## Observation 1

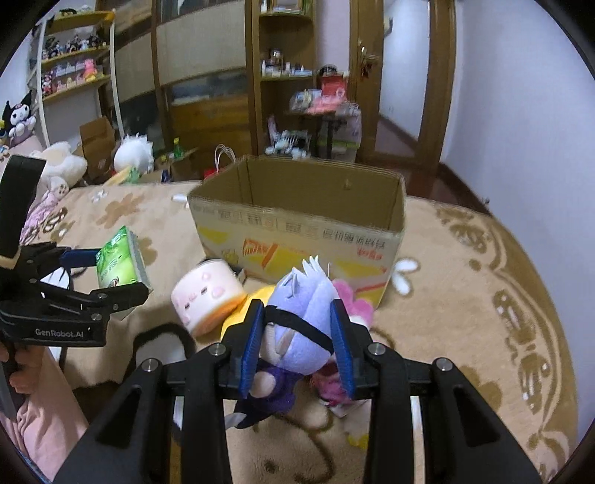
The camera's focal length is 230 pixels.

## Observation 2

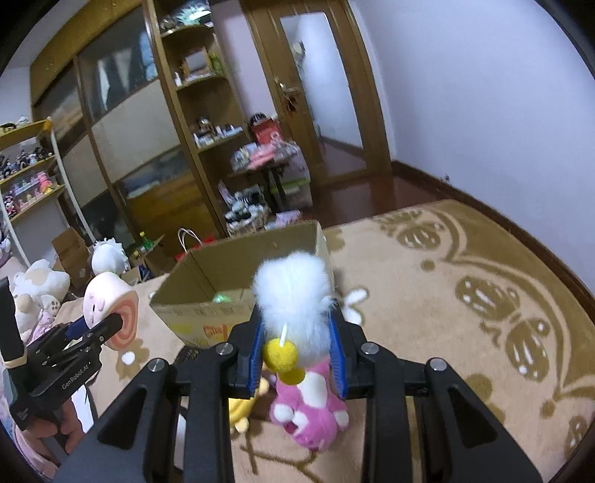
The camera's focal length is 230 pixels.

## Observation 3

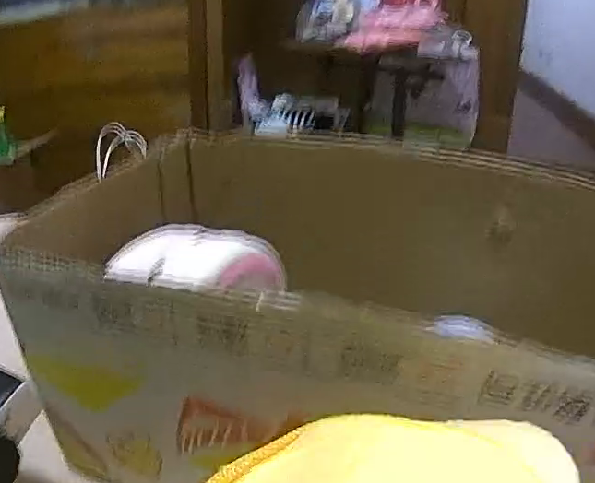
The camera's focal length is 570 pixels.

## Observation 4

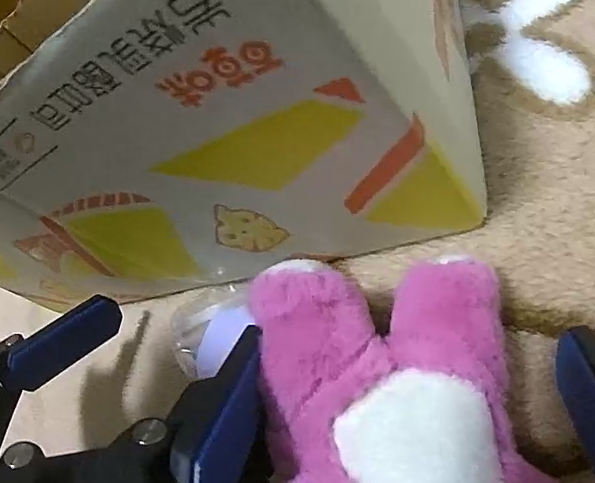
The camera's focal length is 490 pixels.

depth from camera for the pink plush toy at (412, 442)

Approx. 87 millimetres.

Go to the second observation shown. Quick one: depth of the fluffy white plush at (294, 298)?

Approx. 103 millimetres.

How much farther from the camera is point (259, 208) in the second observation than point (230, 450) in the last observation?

1351 millimetres.

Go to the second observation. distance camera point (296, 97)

Approx. 1621 millimetres.

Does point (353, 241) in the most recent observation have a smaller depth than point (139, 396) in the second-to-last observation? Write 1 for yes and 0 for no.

1

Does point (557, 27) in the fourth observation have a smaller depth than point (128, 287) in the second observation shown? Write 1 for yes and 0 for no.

1

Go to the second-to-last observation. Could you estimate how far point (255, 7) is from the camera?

Approx. 1433 millimetres.

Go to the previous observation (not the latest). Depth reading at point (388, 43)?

Approx. 1083 millimetres.

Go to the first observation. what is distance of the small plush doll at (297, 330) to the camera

Approx. 105 millimetres.

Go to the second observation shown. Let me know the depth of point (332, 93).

Approx. 1726 millimetres.

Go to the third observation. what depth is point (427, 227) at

Approx. 273 millimetres.

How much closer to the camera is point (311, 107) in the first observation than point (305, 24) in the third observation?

259 millimetres.

